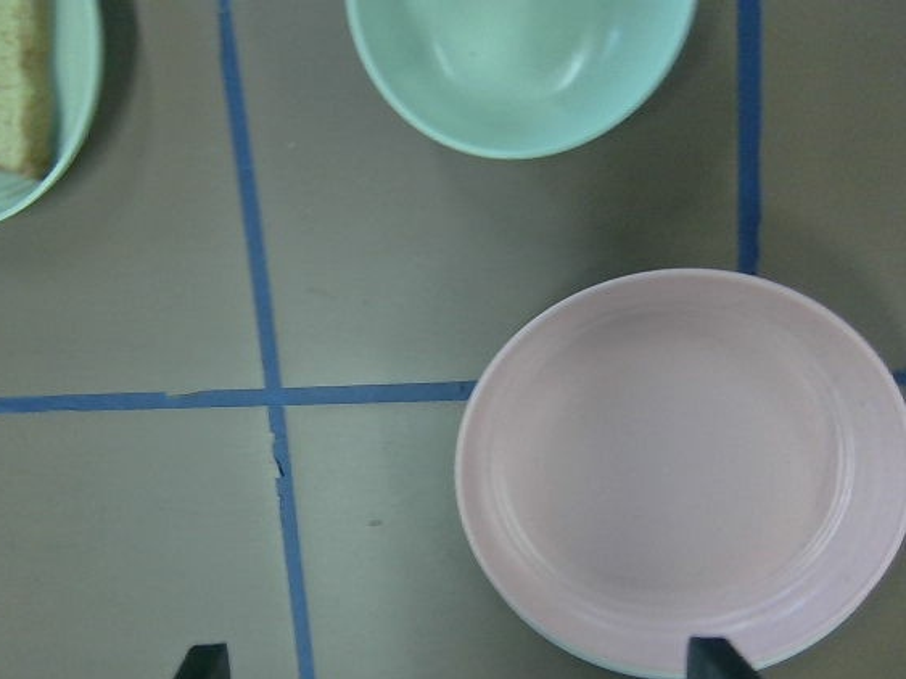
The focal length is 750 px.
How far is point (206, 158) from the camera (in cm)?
39.0
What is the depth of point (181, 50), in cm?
37.9
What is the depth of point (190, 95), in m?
0.38
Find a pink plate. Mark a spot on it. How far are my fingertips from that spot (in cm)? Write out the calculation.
Where the fingertips would meet: at (453, 656), depth ≈ 16.0 cm
Pink plate: at (683, 449), depth ≈ 37.1 cm
Ahead = object depth - fingertip depth = 37.1 - 16.0 = 21.1 cm
Right of the fingertips ≈ 13.1 cm
Down from the fingertips ≈ -2.7 cm
Straight-line distance = sqrt(ahead^2 + right^2 + down^2) = sqrt(21.1^2 + 13.1^2 + (-2.7)^2) = 25.0 cm
